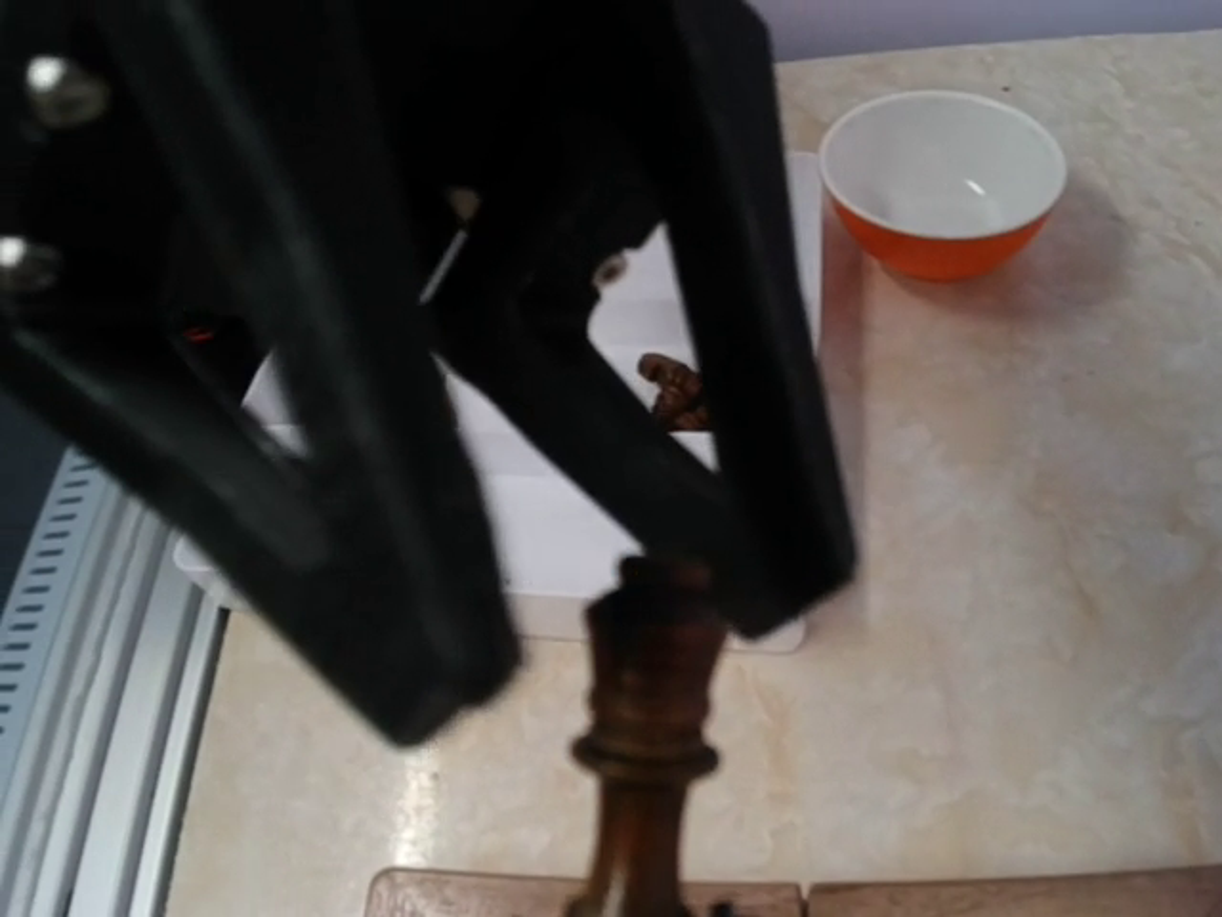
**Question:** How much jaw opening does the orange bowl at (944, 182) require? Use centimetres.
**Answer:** 11.2 centimetres

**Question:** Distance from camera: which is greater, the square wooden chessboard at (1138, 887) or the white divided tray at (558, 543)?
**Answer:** the white divided tray

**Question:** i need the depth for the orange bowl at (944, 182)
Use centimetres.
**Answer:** 48.1 centimetres

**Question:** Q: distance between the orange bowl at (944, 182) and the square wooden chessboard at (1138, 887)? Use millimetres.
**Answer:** 351 millimetres

